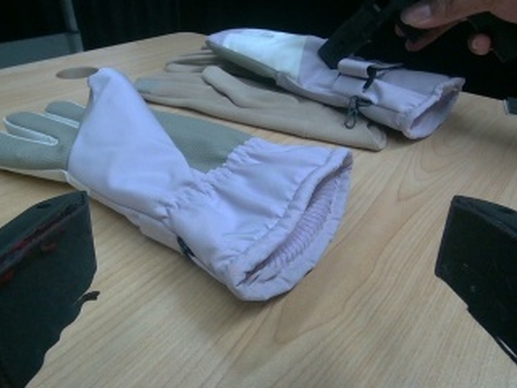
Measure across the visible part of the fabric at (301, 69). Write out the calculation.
Physical size ≈ 24.7 cm
Opposite edges: (208, 43), (448, 112)
Size in pixels = √((448 − 208)² + (112 − 43)²) = 250 px
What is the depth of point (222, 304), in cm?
15.3
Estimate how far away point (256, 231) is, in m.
0.147
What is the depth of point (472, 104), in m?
0.340
